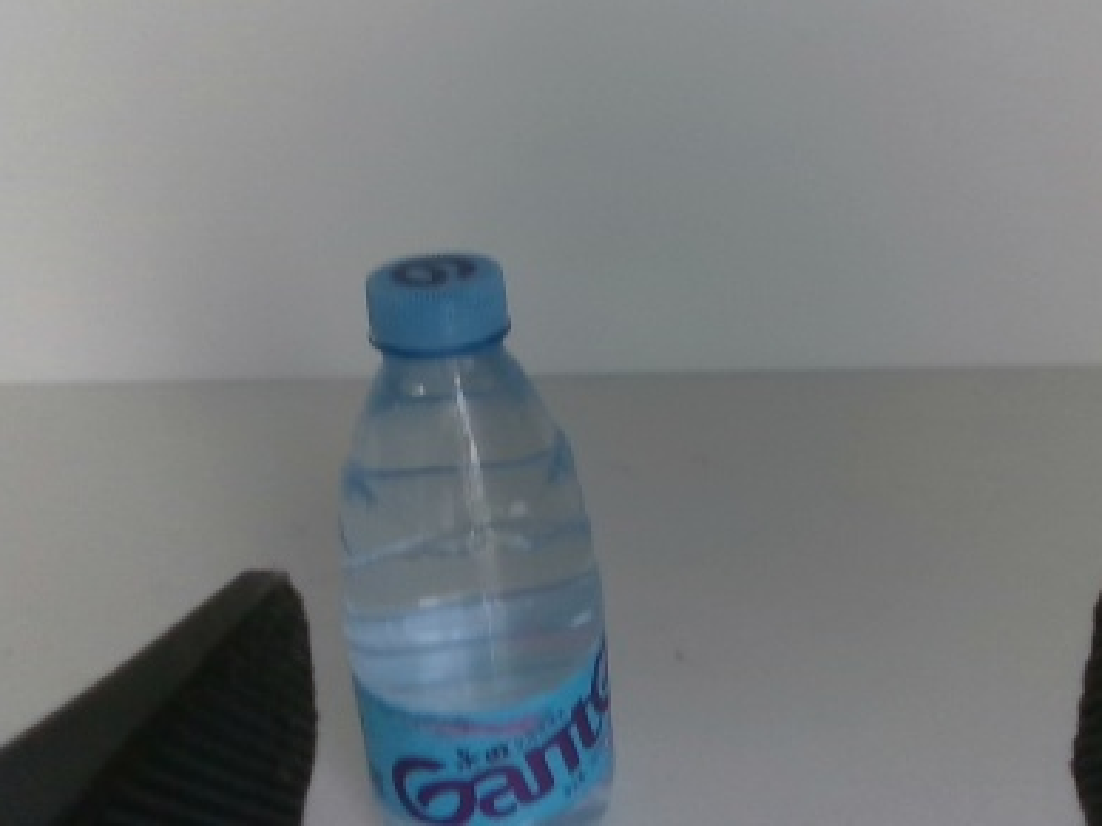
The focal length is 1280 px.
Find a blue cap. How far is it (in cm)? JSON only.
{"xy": [438, 296], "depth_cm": 30.1}
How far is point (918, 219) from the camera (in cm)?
59.5
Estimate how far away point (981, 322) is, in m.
0.615
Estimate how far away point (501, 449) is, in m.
0.306
